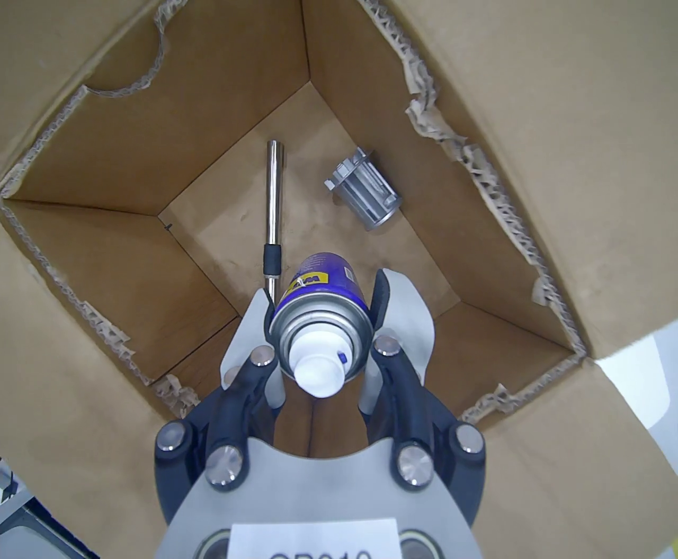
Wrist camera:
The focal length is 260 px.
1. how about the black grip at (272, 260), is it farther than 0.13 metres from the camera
Yes.
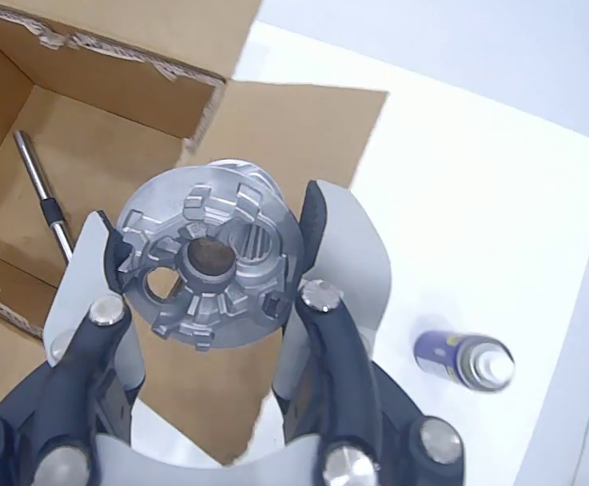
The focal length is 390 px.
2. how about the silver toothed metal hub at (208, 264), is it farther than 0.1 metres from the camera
Yes.
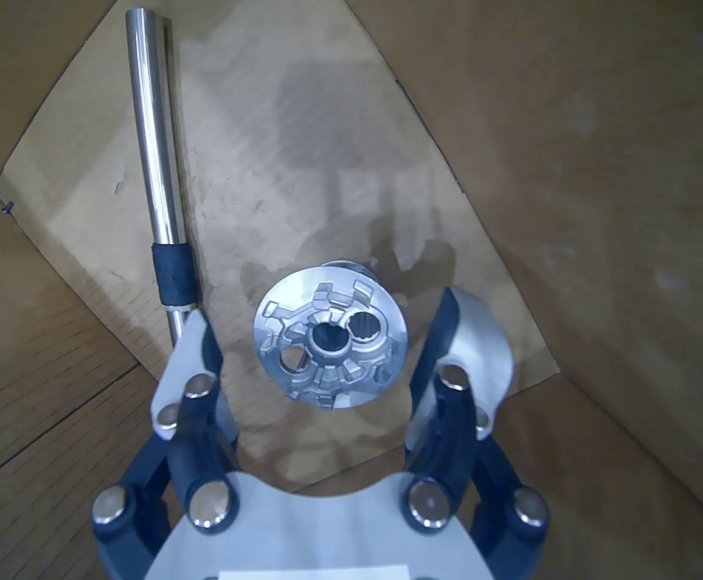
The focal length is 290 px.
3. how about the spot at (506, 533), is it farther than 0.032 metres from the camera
Yes.
